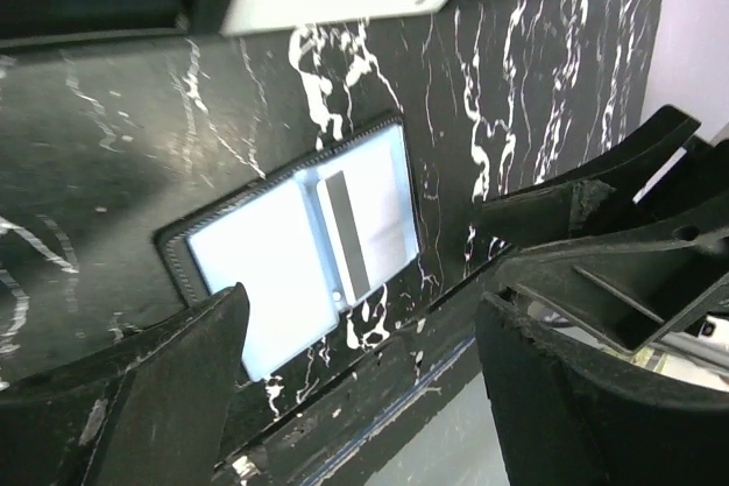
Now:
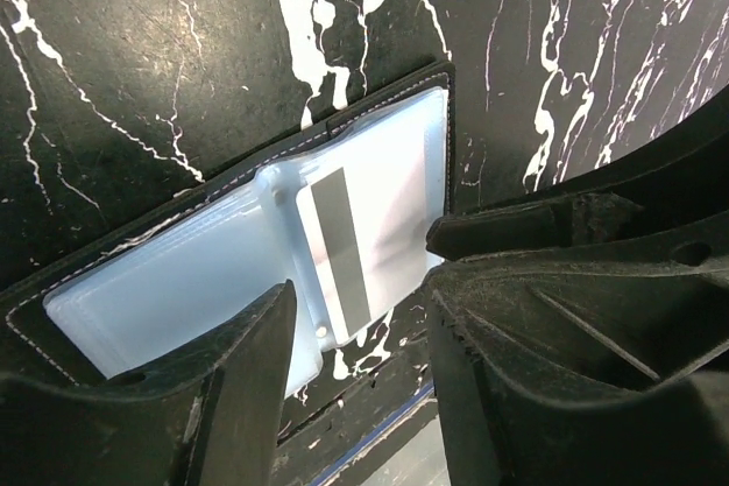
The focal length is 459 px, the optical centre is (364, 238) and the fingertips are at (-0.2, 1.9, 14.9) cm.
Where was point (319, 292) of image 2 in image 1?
[334, 258]
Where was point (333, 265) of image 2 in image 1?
[342, 239]
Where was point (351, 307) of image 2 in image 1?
[355, 274]
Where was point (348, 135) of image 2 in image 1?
[344, 152]
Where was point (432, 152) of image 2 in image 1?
[397, 165]
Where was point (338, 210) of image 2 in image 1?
[342, 200]
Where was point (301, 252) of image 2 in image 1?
[321, 226]
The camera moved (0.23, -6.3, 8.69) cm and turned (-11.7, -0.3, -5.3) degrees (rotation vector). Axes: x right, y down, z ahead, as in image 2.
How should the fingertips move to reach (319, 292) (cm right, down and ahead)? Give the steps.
In image 1: (334, 258)
Lens distortion: small
Corrected for the turn = (334, 258) rotated by (11.7, 0.3, 5.3) degrees = (339, 161)
Shift in y = 161 - 292 = -131 px
Pixels from centre = 161 - 238 = -77 px
Depth = (focal length · move down - pixels from centre · move ahead) / shift = (459 · (-6.3) - (-77) · 8.69) / (-131) = (-2891.7 - (-669.13)) / (-131) = -2222.57 / (-131) = 17.0 cm
Right of the camera = (x - centre x) · depth / focal length = (319 - 364) · 17.0 / 459 = -1.7 cm
Down from the camera = (y - centre y) · depth / focal length = (292 - 238) · 17.0 / 459 = 2.0 cm
From the fingertips = (right, down, depth) - fingertips = (-1.7, 2.0, 17.0) - (-0.2, 1.9, 14.9) = (-1.5, 0.1, 2.1) cm
Between the fingers? maybe
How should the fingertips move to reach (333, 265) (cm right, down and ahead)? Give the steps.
In image 1: (342, 239)
Lens distortion: small
Corrected for the turn = (342, 239) rotated by (11.7, 0.3, 5.3) degrees = (348, 142)
Shift in y = 142 - 265 = -123 px
Pixels from centre = 142 - 238 = -96 px
Depth = (focal length · move down - pixels from centre · move ahead) / shift = (459 · (-6.3) - (-96) · 8.69) / (-123) = (-2891.7 - (-834.24)) / (-123) = -2057.46 / (-123) = 16.7 cm
Right of the camera = (x - centre x) · depth / focal length = (333 - 364) · 16.7 / 459 = -1.1 cm
Down from the camera = (y - centre y) · depth / focal length = (265 - 238) · 16.7 / 459 = 1.0 cm
From the fingertips = (right, down, depth) - fingertips = (-1.1, 1.0, 16.7) - (-0.2, 1.9, 14.9) = (-0.9, -0.9, 1.8) cm
Between the fingers? no
